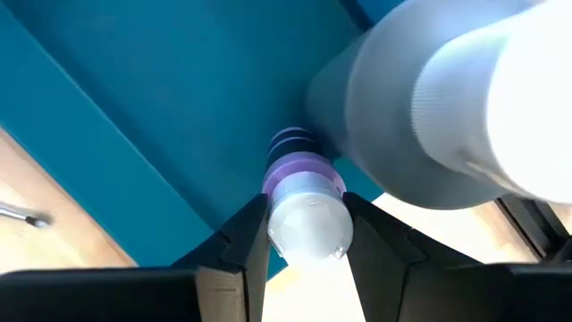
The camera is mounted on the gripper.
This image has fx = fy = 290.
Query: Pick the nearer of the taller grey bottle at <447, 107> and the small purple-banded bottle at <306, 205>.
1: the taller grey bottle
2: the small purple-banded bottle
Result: 1
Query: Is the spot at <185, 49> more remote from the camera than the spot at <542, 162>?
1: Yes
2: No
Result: 1
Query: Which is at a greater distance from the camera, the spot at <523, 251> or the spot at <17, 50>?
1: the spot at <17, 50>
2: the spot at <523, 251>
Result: 2
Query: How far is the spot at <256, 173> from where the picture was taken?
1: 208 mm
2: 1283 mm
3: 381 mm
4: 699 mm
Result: 1
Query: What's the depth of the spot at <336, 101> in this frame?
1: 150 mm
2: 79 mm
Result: 2
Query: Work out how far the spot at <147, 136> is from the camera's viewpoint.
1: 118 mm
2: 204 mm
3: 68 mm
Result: 2
